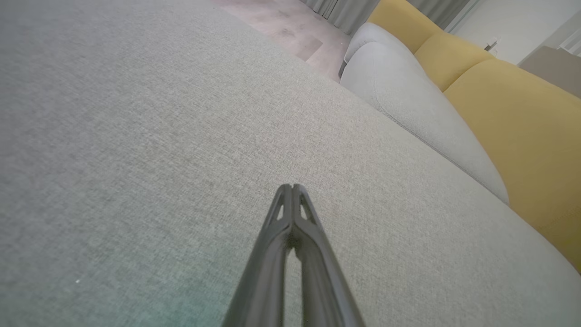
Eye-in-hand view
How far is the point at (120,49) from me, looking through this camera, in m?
0.173 m

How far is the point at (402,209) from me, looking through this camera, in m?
0.207 m

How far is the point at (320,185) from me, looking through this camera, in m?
0.178 m

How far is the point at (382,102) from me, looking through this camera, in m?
0.585 m

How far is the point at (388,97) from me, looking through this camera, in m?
0.603 m

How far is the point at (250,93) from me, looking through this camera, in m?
0.211 m

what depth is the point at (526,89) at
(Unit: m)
0.871 m

